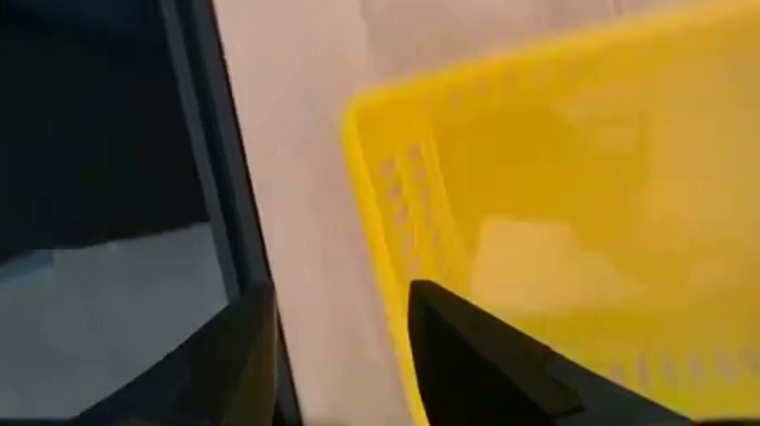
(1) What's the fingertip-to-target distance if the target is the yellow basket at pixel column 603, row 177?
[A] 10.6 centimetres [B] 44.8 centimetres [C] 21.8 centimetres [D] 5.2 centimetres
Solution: A
